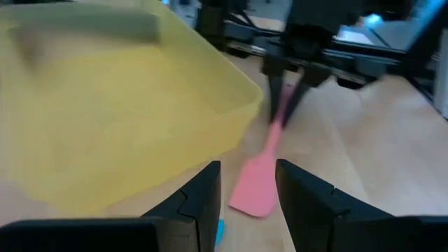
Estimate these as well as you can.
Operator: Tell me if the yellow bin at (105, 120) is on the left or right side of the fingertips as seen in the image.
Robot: Left
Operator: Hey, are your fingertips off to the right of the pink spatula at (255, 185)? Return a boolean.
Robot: False
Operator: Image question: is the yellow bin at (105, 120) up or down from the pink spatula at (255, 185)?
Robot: Up
